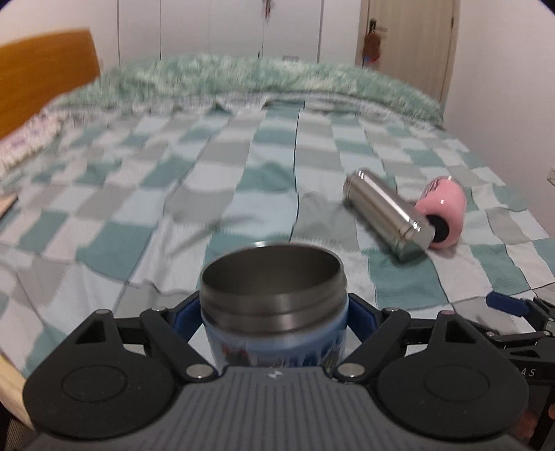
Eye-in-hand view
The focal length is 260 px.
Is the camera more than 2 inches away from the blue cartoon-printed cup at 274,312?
Yes.
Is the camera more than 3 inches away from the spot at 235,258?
Yes.
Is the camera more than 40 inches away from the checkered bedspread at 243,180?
No.
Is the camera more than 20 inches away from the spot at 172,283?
No.
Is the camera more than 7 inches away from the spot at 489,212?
Yes.
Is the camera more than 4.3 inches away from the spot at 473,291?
Yes.
